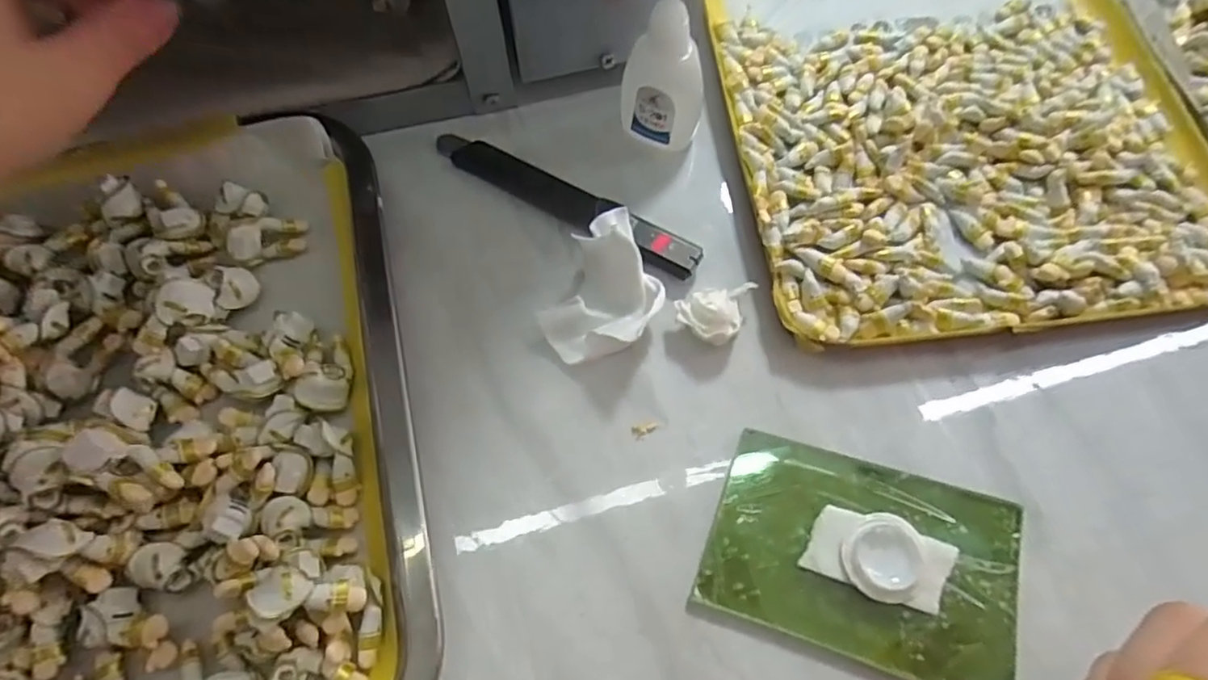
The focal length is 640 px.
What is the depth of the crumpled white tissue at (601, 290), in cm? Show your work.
Edges: (572, 233), (626, 347)
Real size ≈ 5.0 cm
Size in the image = sqrt((626 - 572)^2 + (347 - 233)^2) = 126 px
Distance from the camera = focal length * real size / size in the image = 640 * 5.0 / 126 = 25.4 cm
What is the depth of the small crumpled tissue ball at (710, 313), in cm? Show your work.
Edges: (677, 320), (757, 285)
Real size ≈ 3.5 cm
Size in the image = sqrt((757 - 677)^2 + (320 - 285)^2) = 87 px
Distance from the camera = focal length * real size / size in the image = 640 * 3.5 / 87 = 25.7 cm
